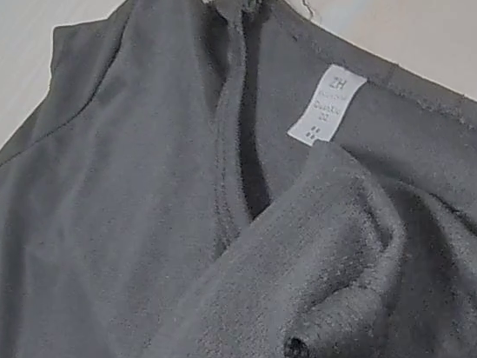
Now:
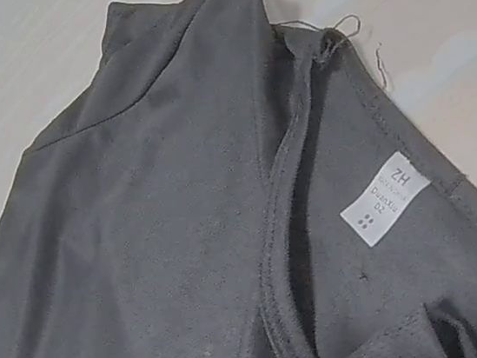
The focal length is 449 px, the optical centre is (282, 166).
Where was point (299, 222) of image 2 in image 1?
[249, 152]
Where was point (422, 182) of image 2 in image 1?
[358, 81]
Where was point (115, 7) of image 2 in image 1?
[59, 30]
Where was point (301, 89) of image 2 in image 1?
[236, 42]
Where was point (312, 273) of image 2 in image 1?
[268, 194]
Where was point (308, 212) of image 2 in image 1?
[257, 143]
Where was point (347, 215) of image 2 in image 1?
[293, 132]
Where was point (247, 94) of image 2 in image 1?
[186, 59]
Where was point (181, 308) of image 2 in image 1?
[146, 271]
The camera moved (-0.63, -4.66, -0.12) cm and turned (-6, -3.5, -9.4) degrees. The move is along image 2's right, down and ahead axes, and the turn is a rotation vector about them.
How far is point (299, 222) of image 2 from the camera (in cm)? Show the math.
In image 1: (249, 152)
Lens distortion: small
With the camera's turn undone = (249, 152) rotated by (6, 3.5, 9.4) degrees = (283, 102)
Disparity in y = 102 - 222 = -120 px
Pixels from centre = 102 - 166 = -64 px
Depth = (focal length * move down - pixels from centre * move ahead) / disparity = (449 * (-4.66) - (-64) * (-0.12)) / (-120) = (-2092.34 - 7.68) / (-120) = -2100.02 / (-120) = 17.5 cm
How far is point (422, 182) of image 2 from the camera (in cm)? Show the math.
In image 1: (358, 81)
Lens distortion: small
With the camera's turn undone = (358, 81) rotated by (6, 3.5, 9.4) degrees = (406, 46)
Disparity in y = 46 - 182 = -136 px
Pixels from centre = 46 - 166 = -120 px
Depth = (focal length * move down - pixels from centre * move ahead) / disparity = (449 * (-4.66) - (-120) * (-0.12)) / (-136) = (-2092.34 - 14.4) / (-136) = -2106.74 / (-136) = 15.5 cm
